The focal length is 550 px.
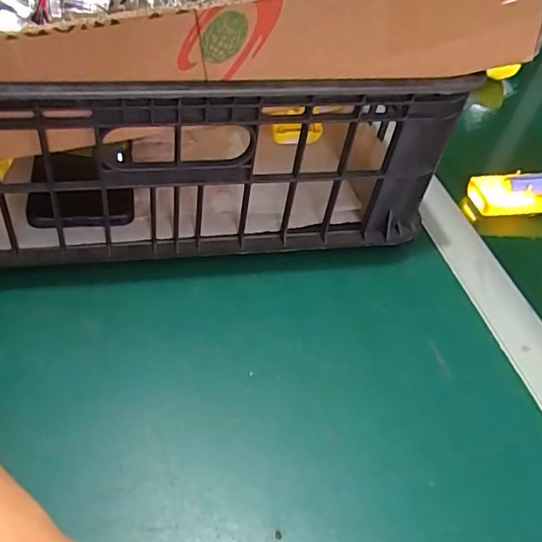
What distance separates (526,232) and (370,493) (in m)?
0.323

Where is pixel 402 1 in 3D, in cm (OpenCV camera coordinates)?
(7.1, -14.9, 31.5)

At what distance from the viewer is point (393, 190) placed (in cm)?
41.4

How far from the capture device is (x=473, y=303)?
41.7cm

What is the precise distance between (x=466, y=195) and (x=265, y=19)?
0.956 ft

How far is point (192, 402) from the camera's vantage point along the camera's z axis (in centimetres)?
32.9

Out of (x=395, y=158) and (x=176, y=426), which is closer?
(x=176, y=426)

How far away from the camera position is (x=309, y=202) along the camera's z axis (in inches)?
17.65

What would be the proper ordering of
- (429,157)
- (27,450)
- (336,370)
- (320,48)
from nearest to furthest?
(27,450)
(320,48)
(336,370)
(429,157)

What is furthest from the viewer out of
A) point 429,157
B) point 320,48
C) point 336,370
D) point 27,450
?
point 429,157

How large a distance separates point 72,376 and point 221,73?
0.201m

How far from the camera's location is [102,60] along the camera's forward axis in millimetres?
298

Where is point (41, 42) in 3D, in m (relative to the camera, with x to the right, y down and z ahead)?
(-0.121, -0.120, 0.281)

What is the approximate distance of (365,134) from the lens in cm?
52.6

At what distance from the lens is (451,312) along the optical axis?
1.338ft

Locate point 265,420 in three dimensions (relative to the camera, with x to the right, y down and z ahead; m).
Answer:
(-0.004, 0.089, 0.328)

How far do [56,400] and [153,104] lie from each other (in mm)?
181

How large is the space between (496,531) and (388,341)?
0.125m

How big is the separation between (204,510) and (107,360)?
0.110m

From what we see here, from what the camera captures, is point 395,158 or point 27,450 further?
point 395,158

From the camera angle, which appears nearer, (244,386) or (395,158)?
(244,386)

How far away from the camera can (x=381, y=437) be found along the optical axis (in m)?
0.332

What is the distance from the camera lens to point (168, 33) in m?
0.292
